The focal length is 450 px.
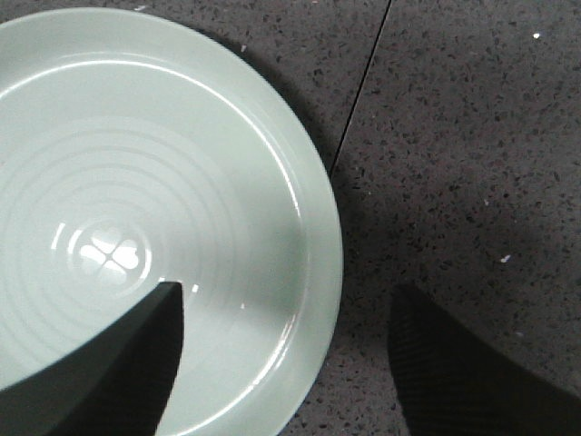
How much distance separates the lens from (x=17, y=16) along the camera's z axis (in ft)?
0.62

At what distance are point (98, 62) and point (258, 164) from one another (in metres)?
0.08

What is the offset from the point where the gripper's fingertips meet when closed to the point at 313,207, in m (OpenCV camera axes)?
(0.010, -0.028, 0.063)

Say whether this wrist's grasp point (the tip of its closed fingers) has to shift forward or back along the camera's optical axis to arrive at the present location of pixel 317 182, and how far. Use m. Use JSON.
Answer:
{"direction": "forward", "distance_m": 0.060}

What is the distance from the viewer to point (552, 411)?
65 mm

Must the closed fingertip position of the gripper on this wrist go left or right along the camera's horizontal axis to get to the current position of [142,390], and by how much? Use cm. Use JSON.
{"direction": "left", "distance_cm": 2.9}

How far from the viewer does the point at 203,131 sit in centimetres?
18.8

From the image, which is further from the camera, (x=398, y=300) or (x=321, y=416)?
(x=321, y=416)

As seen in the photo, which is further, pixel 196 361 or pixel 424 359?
pixel 196 361

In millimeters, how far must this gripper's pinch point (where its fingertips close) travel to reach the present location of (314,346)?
63

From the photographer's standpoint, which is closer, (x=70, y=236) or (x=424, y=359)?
(x=424, y=359)

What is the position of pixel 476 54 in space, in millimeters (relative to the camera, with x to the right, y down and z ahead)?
(79, -63, 193)

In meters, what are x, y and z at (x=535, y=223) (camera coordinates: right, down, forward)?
(0.104, 0.009, 0.193)

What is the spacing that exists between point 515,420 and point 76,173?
17.8 centimetres

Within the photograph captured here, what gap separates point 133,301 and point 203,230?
0.04 m

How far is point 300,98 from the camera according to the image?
0.19 metres

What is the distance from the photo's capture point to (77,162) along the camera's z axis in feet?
0.62

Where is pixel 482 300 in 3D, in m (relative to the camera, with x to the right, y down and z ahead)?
(0.082, 0.042, 0.193)

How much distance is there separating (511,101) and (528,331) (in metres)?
0.10

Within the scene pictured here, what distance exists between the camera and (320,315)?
0.18 metres

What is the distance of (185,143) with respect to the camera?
0.617 feet

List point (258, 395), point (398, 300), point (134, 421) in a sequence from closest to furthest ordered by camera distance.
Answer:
point (134, 421) < point (398, 300) < point (258, 395)

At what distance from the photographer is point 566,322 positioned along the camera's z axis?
0.19 m

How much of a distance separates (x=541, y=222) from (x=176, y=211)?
0.15 meters

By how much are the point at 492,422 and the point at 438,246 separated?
13.2cm

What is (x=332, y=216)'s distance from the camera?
0.18 m

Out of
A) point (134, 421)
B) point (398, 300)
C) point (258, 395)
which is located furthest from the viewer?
point (258, 395)
